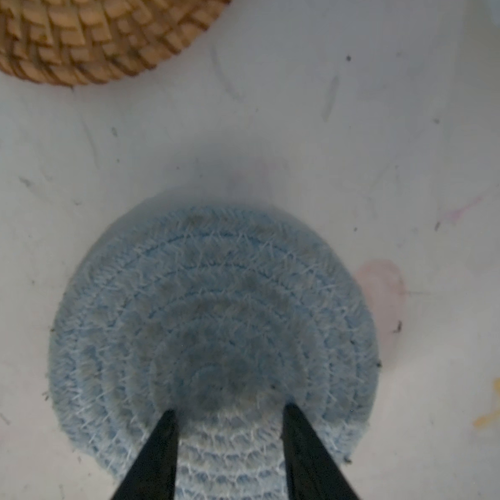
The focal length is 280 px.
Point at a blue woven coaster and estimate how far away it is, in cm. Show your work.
Position in the image: (211, 309)
Endpoints: (50, 328), (378, 377)
Span in the image = √((378 − 50)² + (377 − 328)²) = 332 px
Real span ≈ 11.4 cm
Depth = focal length × real span ÷ span in the image = 280 × 11.4 ÷ 332 = 9.6 cm
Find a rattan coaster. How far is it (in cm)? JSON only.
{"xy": [74, 33], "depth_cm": 8.4}
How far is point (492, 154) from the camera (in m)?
0.09
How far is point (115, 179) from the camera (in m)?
0.09
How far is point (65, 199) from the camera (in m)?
0.09
